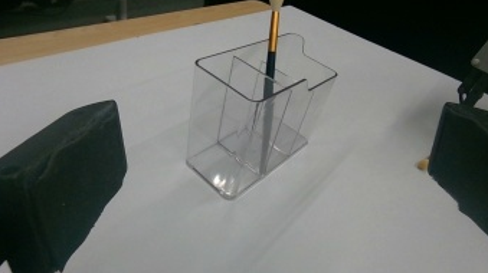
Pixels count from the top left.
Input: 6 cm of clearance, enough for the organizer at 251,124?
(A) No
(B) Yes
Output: A
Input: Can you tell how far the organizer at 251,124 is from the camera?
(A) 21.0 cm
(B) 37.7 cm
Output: A
